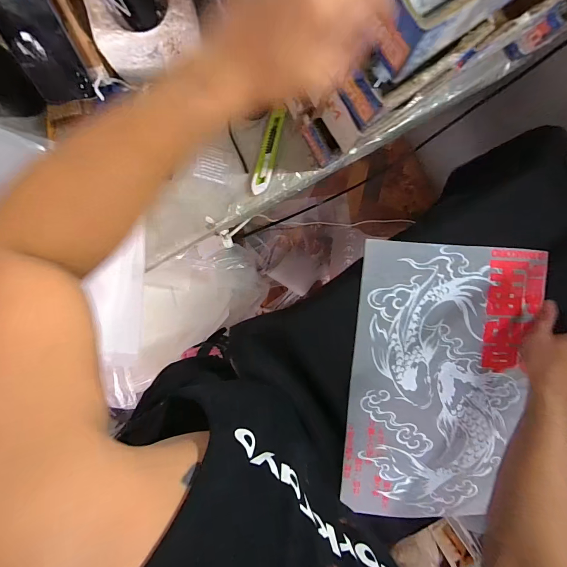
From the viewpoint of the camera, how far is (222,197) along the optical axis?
0.592 metres

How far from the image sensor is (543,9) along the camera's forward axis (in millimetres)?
441

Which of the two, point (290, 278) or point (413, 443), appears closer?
point (413, 443)

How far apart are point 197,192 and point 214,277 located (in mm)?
284

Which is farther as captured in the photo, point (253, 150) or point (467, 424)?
point (253, 150)

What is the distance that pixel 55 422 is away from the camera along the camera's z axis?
0.164 m

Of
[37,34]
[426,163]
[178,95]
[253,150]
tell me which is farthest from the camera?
[426,163]

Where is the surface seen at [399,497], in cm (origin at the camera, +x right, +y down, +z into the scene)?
(18.1, 33.4, 49.7)

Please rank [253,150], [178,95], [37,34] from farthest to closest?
1. [253,150]
2. [37,34]
3. [178,95]

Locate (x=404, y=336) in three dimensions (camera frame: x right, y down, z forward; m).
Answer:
(0.180, 0.080, 0.482)

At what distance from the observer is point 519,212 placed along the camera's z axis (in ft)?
1.771

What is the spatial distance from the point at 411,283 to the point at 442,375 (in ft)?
0.493

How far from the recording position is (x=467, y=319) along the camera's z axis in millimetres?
485

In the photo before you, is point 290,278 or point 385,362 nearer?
point 385,362

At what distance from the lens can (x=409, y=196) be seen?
4.464ft

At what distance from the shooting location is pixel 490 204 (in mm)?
562

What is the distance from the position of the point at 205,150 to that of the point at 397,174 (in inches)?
38.83

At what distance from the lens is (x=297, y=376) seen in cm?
49.5

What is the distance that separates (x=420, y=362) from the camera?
1.592ft

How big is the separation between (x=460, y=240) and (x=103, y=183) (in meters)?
0.607

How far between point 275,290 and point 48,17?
3.349ft

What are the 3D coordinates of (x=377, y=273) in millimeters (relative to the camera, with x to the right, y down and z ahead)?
(136, -13, 470)

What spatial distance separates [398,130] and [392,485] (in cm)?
59.3
